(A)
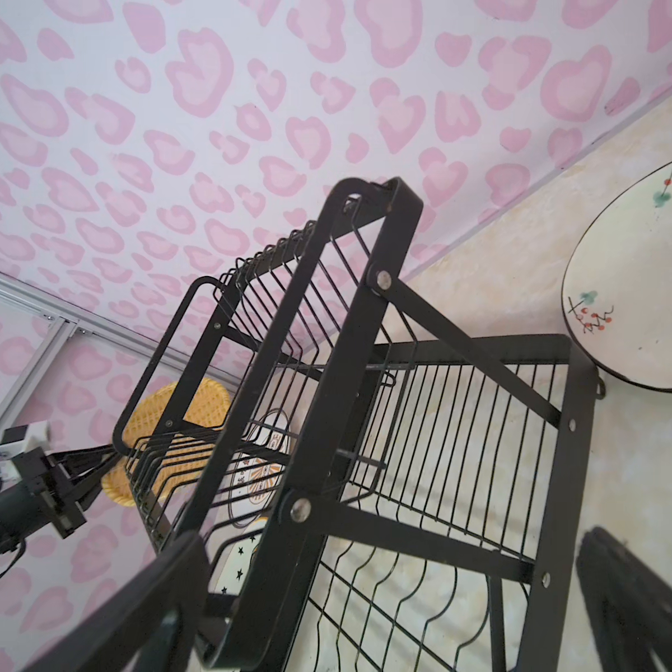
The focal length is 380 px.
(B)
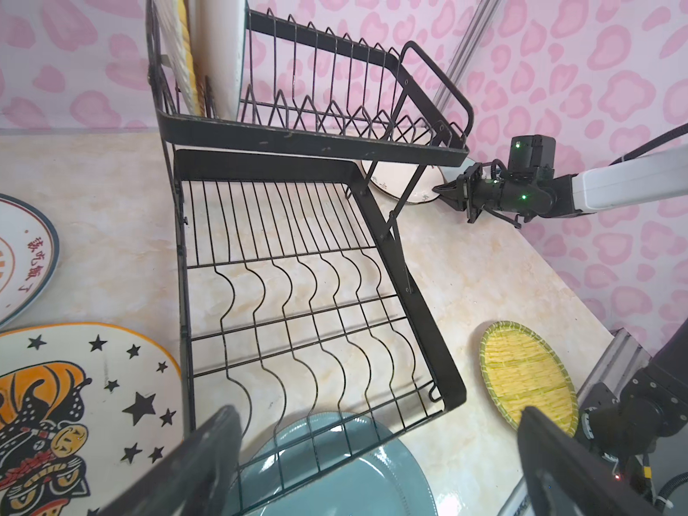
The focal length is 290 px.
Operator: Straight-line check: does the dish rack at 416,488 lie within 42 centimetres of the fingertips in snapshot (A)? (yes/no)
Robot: yes
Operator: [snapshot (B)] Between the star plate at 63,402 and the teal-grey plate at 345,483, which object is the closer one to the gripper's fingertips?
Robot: teal-grey plate
